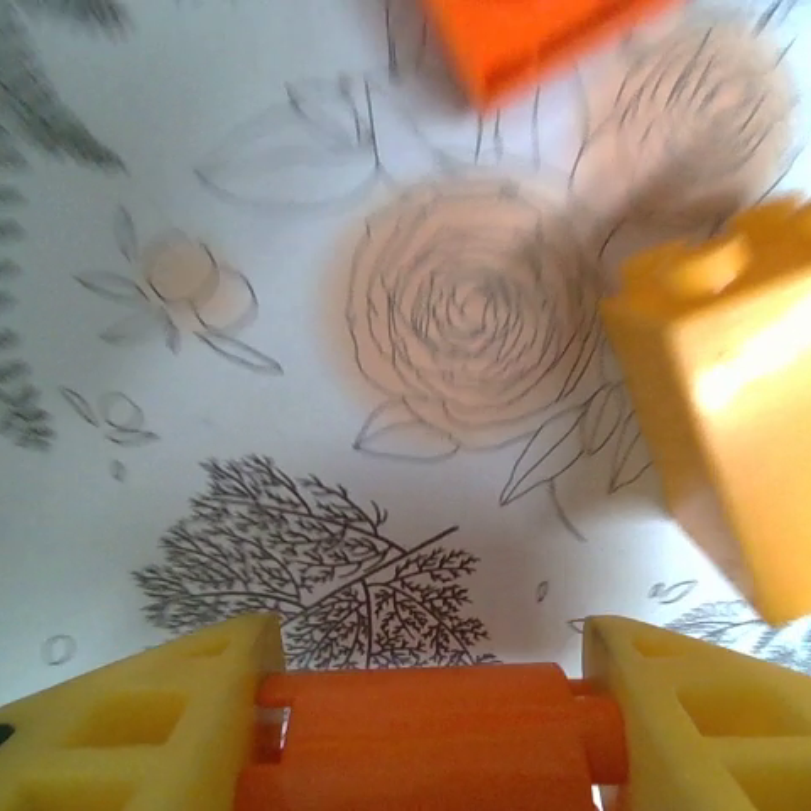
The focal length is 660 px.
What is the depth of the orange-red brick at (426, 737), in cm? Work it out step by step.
Physical span ≈ 3.9 cm
Edge pixels: (284, 737), (622, 737)
Span in pixels = 622 - 284 = 338 px
Depth = focal length * physical span / span in pixels = 660 * 3.9 / 338 = 7.6 cm
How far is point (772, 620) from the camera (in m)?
0.079
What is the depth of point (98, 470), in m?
0.105
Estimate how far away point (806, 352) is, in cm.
6.8
